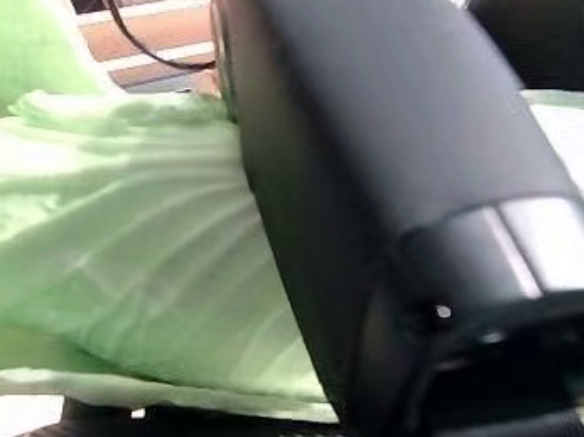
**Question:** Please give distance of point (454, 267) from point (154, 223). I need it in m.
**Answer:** About 0.040 m.

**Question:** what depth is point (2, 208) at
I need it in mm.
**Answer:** About 75 mm.

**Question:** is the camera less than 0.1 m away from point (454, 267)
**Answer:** Yes.

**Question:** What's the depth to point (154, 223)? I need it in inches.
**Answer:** About 3.1 in.

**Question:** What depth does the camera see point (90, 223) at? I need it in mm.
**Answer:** About 77 mm.

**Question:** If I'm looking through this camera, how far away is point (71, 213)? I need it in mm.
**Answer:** About 77 mm.

